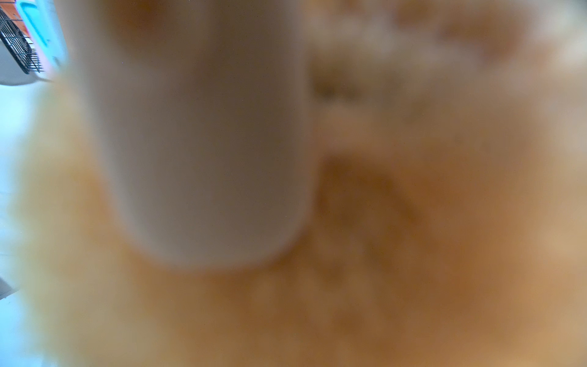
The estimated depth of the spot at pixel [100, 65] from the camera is 2.9 cm.
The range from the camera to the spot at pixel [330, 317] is 3.7 cm.
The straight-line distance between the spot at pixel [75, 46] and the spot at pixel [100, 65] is 0.4 cm.
